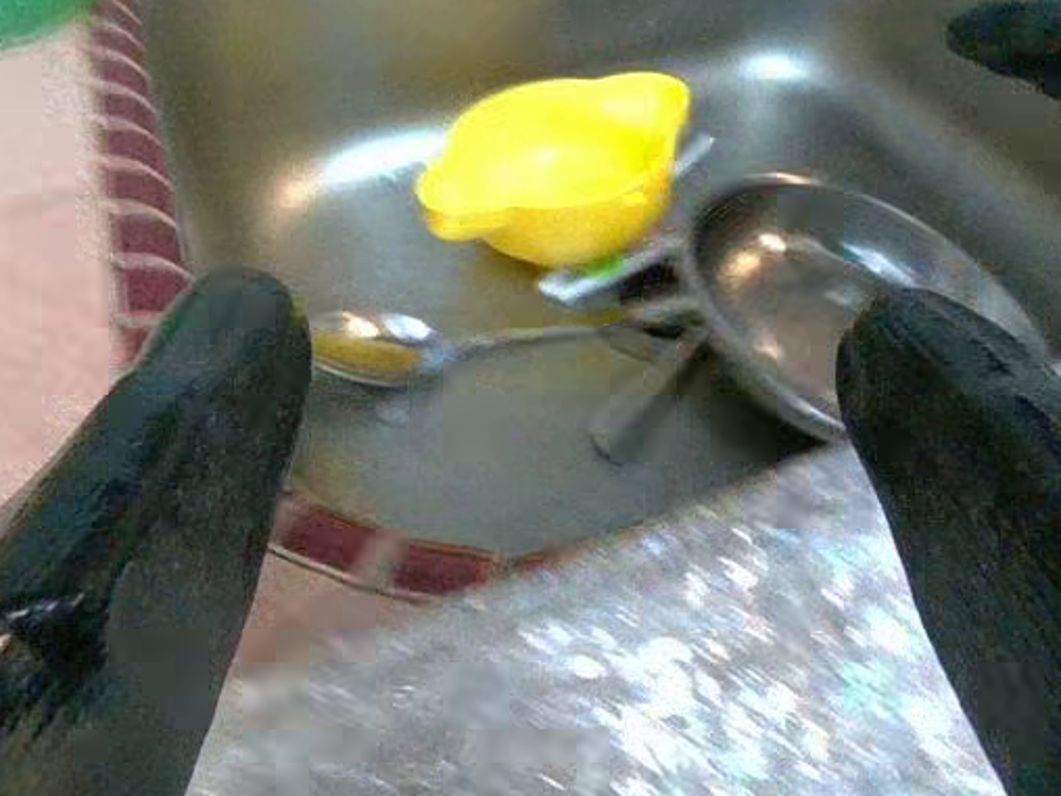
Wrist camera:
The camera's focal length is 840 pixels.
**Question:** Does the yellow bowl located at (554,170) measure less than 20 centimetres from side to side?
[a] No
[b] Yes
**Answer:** b

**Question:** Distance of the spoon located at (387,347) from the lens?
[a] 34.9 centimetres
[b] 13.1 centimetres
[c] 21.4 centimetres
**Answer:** a

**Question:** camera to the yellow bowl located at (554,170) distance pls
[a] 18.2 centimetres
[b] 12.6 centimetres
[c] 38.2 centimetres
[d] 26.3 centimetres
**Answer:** c

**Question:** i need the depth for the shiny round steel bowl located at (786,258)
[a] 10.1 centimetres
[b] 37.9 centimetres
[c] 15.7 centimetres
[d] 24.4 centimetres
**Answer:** b

